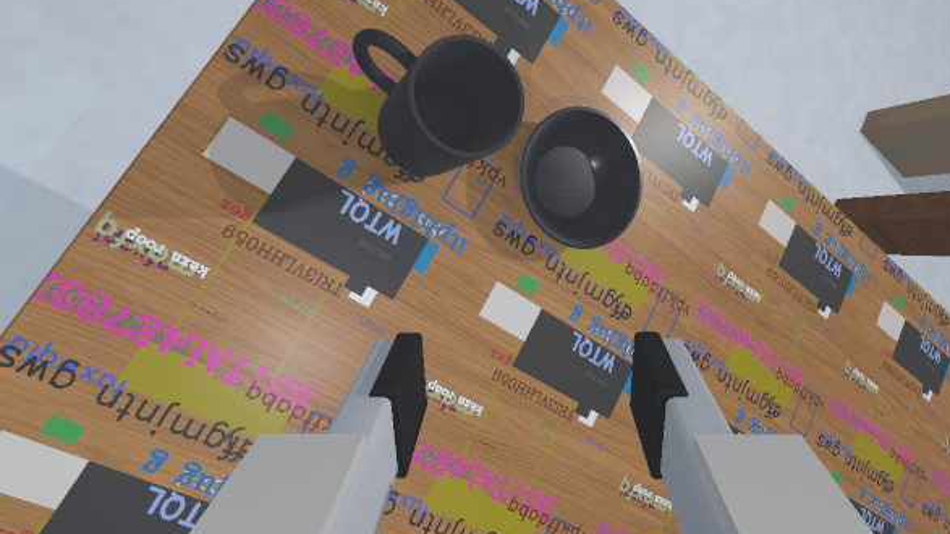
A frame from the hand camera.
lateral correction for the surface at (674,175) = right
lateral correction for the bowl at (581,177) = right
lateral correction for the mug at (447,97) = left
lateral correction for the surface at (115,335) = left
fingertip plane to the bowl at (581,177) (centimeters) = 31.5
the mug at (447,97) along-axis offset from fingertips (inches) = 11.2
